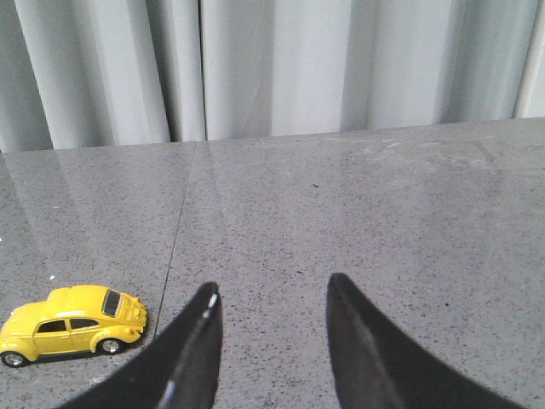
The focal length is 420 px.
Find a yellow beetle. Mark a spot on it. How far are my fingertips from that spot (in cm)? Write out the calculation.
Where the fingertips would meet: pixel (280, 309), depth ≈ 11.7 cm
Yellow beetle: pixel (95, 319), depth ≈ 30.6 cm
Forward = object depth - fingertip depth = 30.6 - 11.7 = 18.9 cm
Right of the fingertips ≈ -12.9 cm
Down from the fingertips ≈ 5.8 cm
Total distance = √(forward² + right² + down²) = √(18.9² + (-12.9)² + 5.8²) = 23.6 cm
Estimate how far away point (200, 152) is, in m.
0.651
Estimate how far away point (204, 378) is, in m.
0.087
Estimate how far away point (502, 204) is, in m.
0.479
